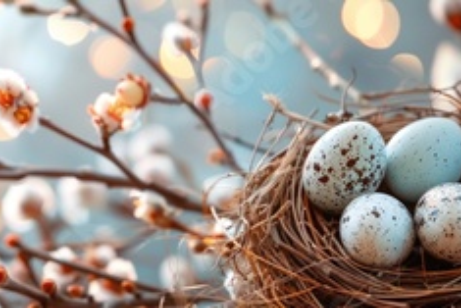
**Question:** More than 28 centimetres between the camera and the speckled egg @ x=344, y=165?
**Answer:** yes

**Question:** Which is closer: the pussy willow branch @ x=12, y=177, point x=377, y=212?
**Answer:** Should be point x=377, y=212.

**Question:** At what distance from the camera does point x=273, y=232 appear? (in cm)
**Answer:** 56.1 centimetres, roughly.

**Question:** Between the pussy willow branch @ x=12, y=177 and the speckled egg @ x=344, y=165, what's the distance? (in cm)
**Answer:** Somewhere around 13.2 centimetres.

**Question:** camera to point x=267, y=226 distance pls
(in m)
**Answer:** It's about 0.561 metres away.

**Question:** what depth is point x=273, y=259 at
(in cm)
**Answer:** The depth is 55.3 centimetres.

